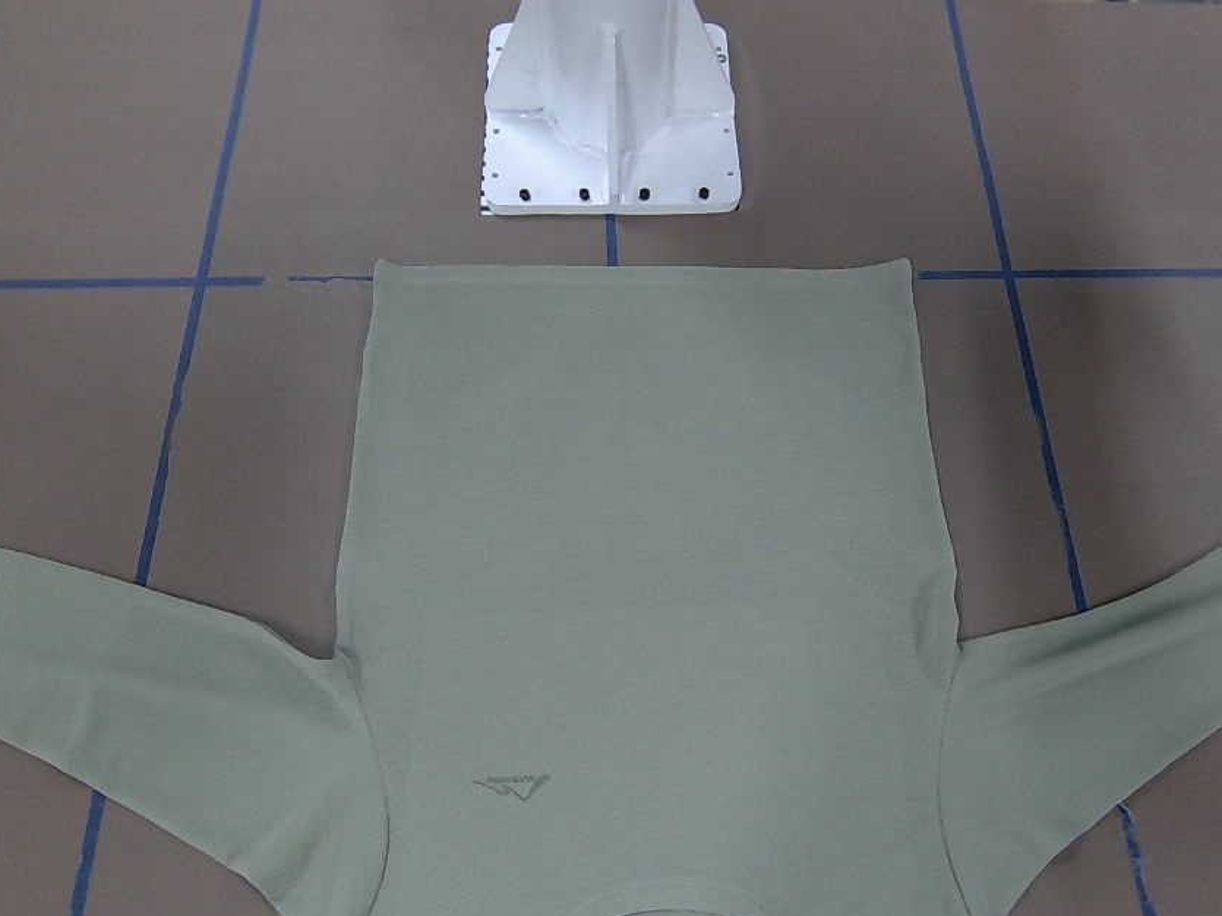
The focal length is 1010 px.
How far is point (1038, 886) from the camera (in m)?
0.78
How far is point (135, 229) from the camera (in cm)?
99.7
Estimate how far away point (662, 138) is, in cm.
104.7
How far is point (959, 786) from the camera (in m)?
0.80
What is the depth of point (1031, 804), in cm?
79.7
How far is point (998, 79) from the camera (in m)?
1.14
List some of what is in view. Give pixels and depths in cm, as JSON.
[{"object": "green long-sleeve shirt", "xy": [644, 720], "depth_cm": 81.4}]
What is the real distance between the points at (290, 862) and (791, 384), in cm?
58.5
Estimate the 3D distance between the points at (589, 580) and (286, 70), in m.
0.68
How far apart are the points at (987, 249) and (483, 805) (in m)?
0.73
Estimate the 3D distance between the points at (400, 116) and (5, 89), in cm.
41.5
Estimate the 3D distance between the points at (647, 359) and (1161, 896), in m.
0.63
